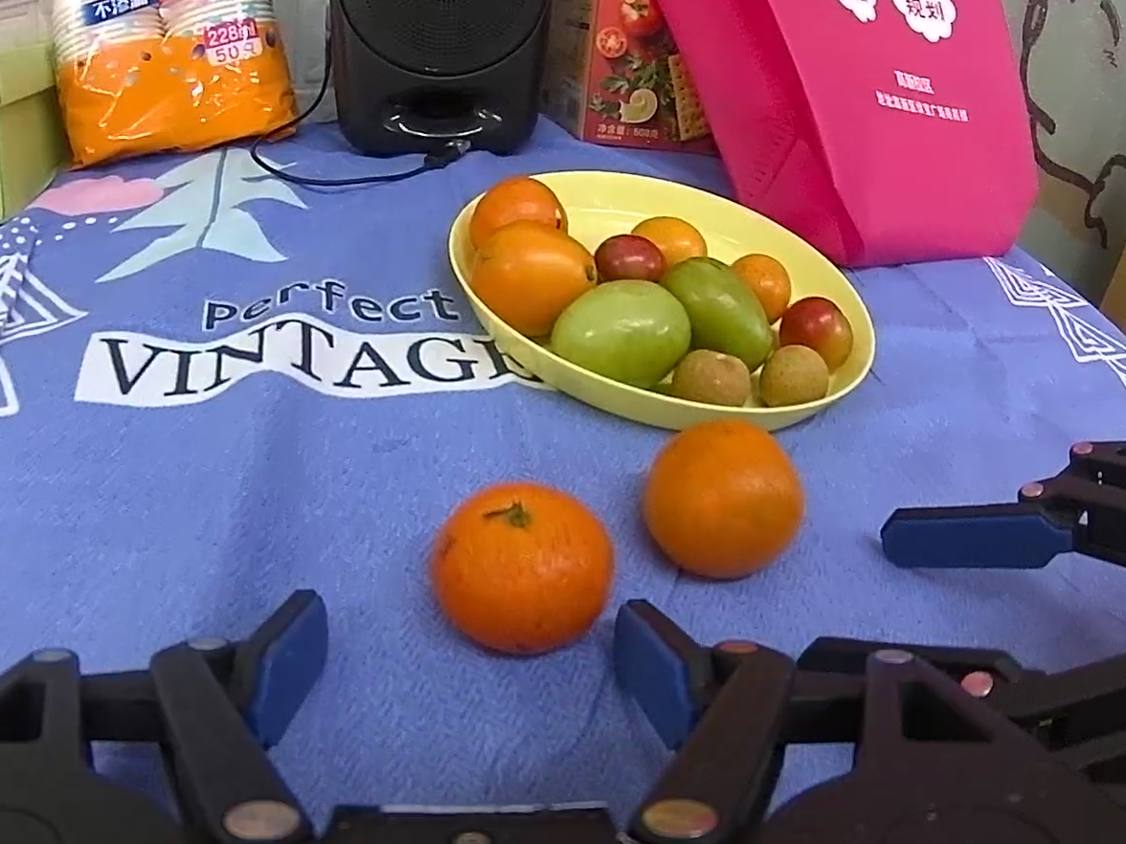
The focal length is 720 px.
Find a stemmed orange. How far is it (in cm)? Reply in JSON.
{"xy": [521, 566], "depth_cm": 14.9}
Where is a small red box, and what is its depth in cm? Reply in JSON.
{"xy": [619, 61], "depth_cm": 39.4}
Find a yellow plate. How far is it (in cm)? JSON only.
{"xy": [849, 372], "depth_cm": 24.7}
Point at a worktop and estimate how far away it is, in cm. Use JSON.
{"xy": [59, 535], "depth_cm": 16.9}
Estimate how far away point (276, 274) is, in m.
0.280
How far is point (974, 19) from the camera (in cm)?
35.8
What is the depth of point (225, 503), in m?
0.184
